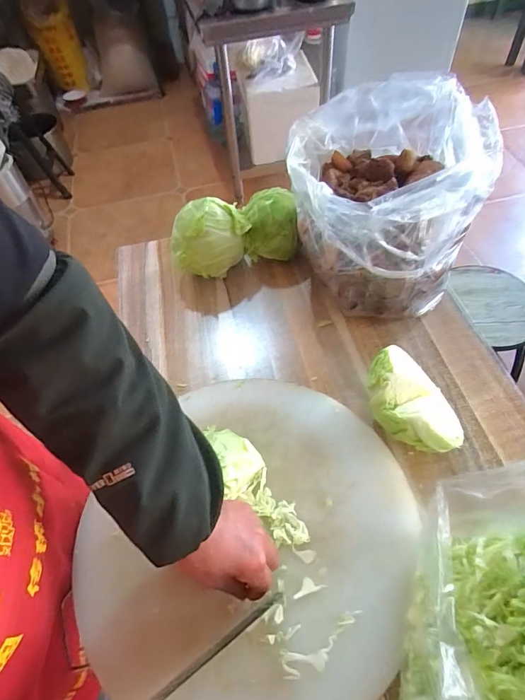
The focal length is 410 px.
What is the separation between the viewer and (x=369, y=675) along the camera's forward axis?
41.0 cm

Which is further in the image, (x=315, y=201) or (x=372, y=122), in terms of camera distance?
(x=372, y=122)

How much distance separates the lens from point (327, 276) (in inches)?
25.90

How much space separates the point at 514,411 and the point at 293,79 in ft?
6.30

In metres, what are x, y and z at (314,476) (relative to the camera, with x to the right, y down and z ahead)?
(0.069, 0.169, 0.542)

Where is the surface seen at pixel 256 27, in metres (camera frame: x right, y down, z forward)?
(-0.025, -1.326, 1.680)

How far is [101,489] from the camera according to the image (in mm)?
342

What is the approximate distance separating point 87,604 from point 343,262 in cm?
55.0

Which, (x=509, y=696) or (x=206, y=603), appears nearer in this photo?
(x=509, y=696)

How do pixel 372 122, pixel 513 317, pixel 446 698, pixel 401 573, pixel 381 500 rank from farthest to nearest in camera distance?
pixel 513 317
pixel 372 122
pixel 381 500
pixel 401 573
pixel 446 698

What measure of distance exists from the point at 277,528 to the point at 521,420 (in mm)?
395

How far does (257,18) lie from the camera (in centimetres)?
164.9

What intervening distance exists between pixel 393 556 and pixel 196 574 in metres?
0.22

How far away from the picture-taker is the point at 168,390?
379mm

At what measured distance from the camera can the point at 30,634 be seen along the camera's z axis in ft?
1.20

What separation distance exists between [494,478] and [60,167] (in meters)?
2.77

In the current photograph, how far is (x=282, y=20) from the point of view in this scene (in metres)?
1.67

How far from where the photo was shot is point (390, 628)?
429 millimetres

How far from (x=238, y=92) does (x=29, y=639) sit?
248.1 cm

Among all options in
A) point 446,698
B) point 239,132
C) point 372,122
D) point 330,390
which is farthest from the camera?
point 239,132

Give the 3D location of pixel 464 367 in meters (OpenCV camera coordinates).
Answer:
(0.322, 0.028, 0.650)

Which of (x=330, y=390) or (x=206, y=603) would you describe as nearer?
(x=206, y=603)

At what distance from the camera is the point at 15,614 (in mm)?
323
